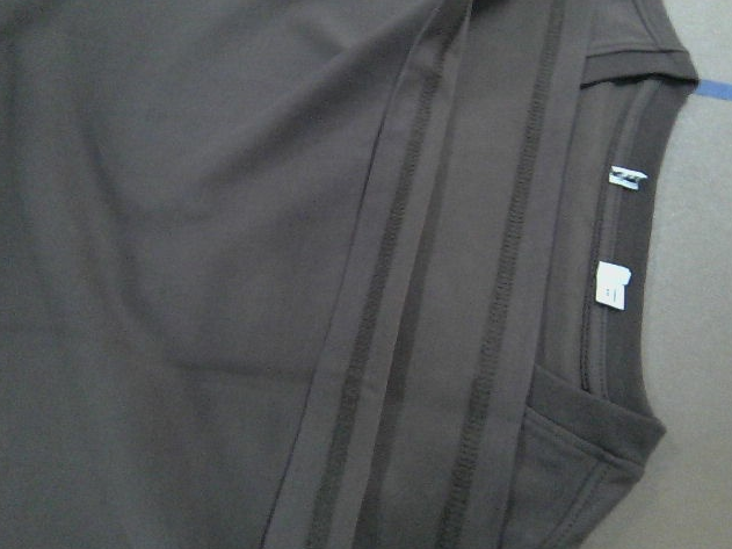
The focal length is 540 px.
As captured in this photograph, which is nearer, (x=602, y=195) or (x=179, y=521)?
(x=179, y=521)

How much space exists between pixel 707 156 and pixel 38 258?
31.9cm

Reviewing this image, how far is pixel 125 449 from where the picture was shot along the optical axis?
0.715ft

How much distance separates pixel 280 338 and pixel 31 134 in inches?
6.96

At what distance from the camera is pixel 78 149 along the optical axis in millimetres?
275

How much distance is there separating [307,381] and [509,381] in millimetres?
83

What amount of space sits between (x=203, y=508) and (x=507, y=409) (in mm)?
125

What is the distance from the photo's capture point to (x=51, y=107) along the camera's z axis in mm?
285

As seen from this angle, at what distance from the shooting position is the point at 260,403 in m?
0.222

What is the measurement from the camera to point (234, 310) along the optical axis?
23.7 centimetres

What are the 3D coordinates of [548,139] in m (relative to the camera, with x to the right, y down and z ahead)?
(0.088, -0.065, 0.260)

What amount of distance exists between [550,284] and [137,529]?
0.638 feet

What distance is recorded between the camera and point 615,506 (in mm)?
199

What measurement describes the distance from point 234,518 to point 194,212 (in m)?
0.137

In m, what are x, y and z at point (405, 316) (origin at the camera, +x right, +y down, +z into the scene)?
(0.017, 0.018, 0.232)

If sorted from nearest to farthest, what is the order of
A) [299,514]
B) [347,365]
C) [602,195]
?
1. [299,514]
2. [347,365]
3. [602,195]

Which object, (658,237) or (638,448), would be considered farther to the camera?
(658,237)

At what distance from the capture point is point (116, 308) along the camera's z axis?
24.1cm

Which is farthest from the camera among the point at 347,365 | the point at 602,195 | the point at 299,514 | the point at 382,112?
the point at 382,112

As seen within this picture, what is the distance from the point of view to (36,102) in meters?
0.287

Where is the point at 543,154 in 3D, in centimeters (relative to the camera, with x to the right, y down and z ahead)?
(8.5, -5.7, 25.7)

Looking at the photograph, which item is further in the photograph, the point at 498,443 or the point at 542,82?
the point at 542,82

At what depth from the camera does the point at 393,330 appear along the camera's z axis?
0.230 metres
